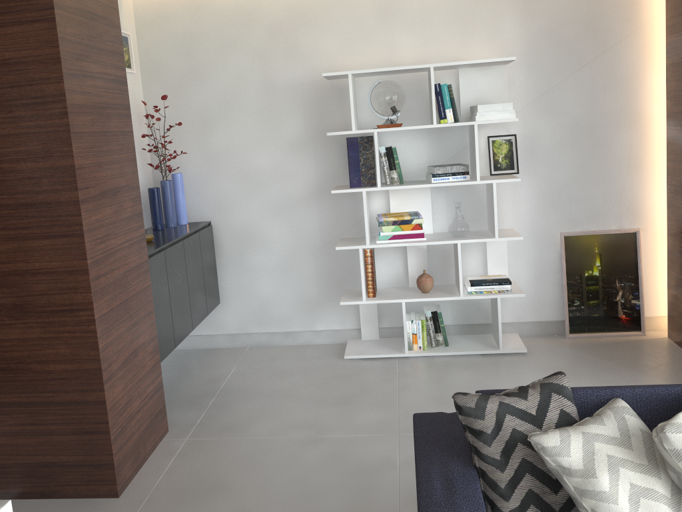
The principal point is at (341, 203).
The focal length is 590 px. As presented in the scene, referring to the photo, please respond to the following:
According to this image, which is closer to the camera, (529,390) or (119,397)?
(529,390)

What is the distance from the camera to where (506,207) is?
12.7 feet

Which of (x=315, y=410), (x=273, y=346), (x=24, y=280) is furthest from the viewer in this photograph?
(x=273, y=346)

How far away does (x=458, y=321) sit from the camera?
4007mm

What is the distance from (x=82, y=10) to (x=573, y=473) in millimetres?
2433

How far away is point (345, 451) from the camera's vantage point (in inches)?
107

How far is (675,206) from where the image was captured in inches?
140

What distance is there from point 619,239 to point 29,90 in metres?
3.46

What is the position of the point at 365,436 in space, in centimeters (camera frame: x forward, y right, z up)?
(284, 12, -112)

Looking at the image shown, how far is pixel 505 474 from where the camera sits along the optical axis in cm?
161

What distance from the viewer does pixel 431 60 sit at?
149 inches

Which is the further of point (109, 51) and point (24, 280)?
point (109, 51)

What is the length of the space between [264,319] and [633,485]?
2916mm

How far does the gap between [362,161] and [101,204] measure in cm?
168

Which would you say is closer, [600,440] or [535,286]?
[600,440]

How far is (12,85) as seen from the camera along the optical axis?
7.54ft

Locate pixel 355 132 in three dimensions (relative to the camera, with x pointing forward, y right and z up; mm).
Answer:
(3594, 92, 434)

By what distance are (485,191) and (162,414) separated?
236 cm

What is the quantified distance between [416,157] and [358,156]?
0.44 meters

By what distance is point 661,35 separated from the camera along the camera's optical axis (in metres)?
3.65

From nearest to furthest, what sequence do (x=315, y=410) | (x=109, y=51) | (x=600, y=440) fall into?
(x=600, y=440) < (x=109, y=51) < (x=315, y=410)

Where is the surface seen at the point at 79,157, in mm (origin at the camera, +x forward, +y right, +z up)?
(2353, -1046, 186)

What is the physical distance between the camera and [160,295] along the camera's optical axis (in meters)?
3.13
